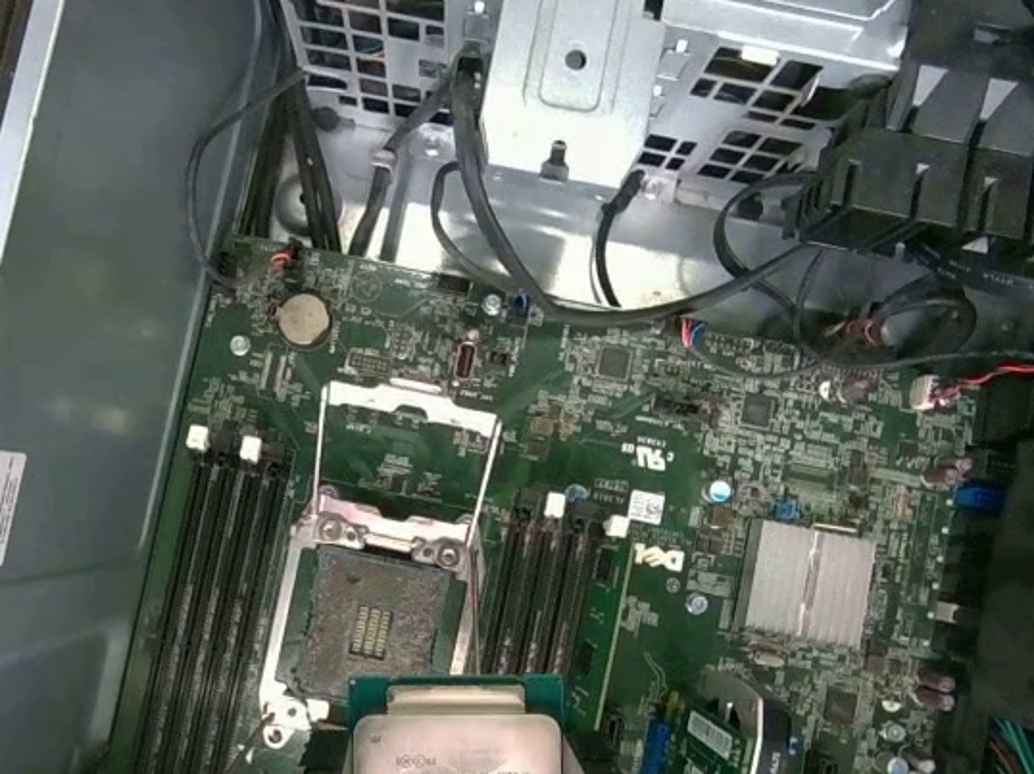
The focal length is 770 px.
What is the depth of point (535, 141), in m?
0.22
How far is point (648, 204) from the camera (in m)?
0.32
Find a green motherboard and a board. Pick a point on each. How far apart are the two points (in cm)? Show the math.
Green motherboard: at (646, 467), depth ~ 29.7 cm
Board: at (625, 427), depth ~ 29.8 cm
Gap in the image plane ~ 1.8 cm
Depth gap = 29.8 - 29.7 = 0.1 cm
Distance = sqrt(gap in the image plane**2 + depth gap**2) = sqrt(1.8**2 + 0.1**2) = 1.8 cm
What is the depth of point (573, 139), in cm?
22.1
